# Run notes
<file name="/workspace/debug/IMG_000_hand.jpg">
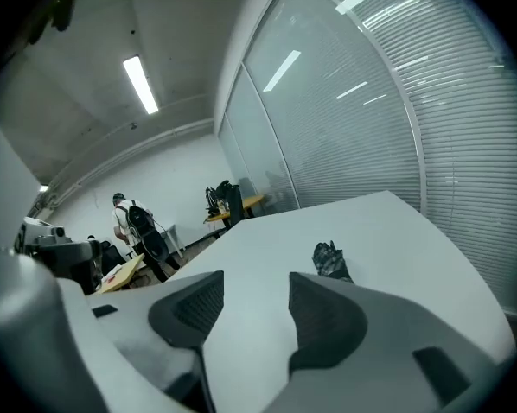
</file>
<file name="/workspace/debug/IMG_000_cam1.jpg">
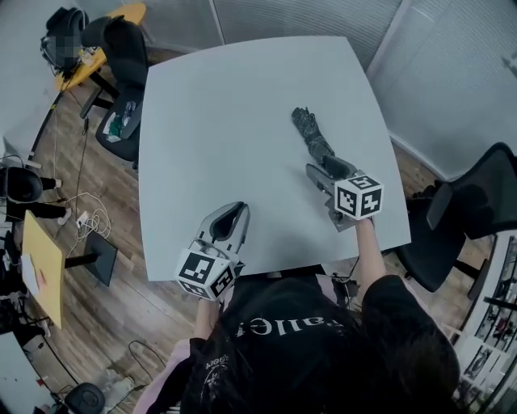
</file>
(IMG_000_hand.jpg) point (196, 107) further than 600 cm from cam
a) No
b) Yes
a)
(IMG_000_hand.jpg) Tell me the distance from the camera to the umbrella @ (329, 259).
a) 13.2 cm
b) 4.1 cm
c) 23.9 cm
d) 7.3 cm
c)
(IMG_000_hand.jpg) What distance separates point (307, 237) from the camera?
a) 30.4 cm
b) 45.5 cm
b)
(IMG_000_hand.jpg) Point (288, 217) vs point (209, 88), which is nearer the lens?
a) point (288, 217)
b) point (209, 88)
a)
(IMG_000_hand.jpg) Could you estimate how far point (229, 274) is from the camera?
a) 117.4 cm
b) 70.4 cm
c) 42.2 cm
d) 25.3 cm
c)
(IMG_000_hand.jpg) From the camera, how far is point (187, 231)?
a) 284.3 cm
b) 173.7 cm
a)
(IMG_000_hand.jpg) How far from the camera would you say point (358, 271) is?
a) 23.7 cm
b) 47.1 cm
a)
